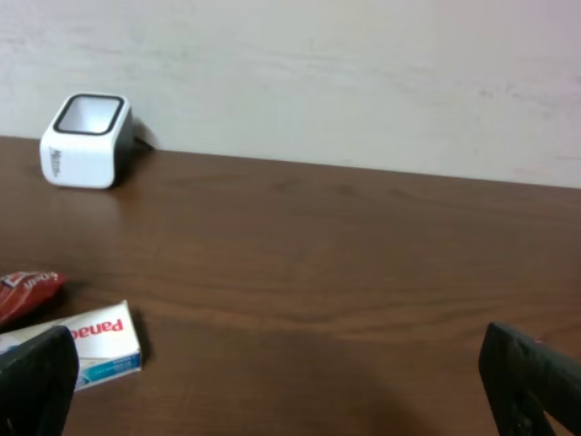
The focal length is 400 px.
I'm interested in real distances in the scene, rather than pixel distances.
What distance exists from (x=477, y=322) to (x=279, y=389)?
18.6 cm

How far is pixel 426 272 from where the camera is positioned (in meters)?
0.401

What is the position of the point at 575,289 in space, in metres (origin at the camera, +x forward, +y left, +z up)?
(0.402, -0.281, -0.070)

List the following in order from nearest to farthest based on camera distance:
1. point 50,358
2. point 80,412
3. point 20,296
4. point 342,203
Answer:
point 50,358 < point 80,412 < point 20,296 < point 342,203

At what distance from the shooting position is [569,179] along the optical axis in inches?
24.30

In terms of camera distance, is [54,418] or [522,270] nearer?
[54,418]

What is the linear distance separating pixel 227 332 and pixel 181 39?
399 millimetres

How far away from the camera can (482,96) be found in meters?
0.556

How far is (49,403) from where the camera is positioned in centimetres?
8.0

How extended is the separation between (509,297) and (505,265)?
0.055 meters

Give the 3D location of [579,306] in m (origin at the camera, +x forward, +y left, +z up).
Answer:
(0.380, -0.269, -0.083)

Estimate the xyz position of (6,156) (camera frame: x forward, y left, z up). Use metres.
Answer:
(0.520, 0.385, 0.083)

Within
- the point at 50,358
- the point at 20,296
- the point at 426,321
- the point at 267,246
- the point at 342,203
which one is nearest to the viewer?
the point at 50,358

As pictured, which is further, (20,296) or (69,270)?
(69,270)

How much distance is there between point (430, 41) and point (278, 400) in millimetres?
475

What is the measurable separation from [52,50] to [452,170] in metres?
0.595

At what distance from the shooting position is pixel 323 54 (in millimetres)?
528

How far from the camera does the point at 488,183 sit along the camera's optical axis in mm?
601

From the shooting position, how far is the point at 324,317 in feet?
1.090

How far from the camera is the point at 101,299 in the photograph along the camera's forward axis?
1.055 ft

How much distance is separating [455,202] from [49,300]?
480mm

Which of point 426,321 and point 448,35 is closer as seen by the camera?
point 426,321

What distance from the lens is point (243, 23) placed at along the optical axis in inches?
20.08
